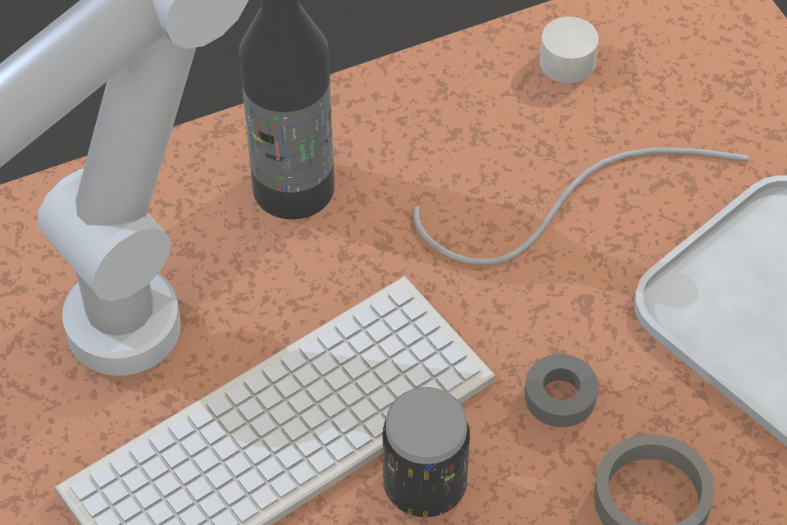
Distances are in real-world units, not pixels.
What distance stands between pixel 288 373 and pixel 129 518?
0.610 ft

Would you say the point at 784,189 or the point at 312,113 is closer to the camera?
the point at 312,113

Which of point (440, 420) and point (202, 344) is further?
point (202, 344)

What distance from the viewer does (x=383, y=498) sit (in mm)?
1548

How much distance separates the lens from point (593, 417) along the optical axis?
159.3cm

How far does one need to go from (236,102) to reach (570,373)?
1271 mm

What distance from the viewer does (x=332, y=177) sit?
1715 millimetres

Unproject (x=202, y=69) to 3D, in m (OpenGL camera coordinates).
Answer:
(-0.285, 0.288, -2.807)

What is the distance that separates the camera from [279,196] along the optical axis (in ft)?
5.555

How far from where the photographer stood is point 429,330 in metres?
1.625

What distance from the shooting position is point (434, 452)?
145.8 cm

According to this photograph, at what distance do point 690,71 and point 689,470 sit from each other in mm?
451

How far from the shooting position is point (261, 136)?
163.4cm

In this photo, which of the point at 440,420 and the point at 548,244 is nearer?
the point at 440,420

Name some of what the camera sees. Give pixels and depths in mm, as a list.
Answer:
- jar (425, 452): 1458 mm

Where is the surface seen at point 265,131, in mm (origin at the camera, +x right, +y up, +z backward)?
(-111, 113, -1625)

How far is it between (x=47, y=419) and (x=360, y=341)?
274 mm

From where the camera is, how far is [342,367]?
1607mm
